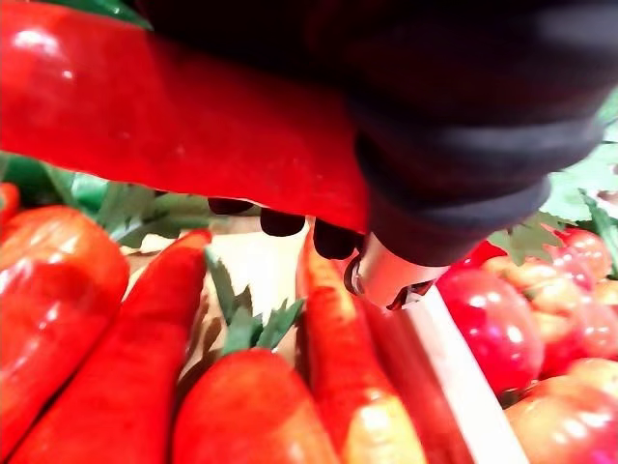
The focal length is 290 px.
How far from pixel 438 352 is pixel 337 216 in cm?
8.3

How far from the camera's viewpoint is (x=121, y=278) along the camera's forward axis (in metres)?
0.11

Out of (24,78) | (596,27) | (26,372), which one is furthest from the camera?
(26,372)

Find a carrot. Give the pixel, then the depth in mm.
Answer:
(163, 125), 70 mm

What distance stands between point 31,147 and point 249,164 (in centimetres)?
5.1

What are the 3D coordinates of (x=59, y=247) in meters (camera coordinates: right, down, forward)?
(-0.087, 0.002, 0.099)

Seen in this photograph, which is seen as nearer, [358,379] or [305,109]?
[305,109]

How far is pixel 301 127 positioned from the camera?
0.238 feet

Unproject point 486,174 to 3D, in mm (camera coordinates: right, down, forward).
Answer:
(32, -13, 56)

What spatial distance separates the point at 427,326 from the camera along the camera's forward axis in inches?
5.29

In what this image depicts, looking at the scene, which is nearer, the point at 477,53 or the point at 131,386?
the point at 477,53

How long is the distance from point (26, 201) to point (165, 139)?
11.4 centimetres

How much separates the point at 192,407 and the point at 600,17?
122 mm

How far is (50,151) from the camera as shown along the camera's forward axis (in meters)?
0.07

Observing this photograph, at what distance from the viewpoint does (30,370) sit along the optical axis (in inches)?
3.25

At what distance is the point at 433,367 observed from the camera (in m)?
0.12

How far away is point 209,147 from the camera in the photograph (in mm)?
73

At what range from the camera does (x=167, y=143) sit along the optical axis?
7.2 centimetres
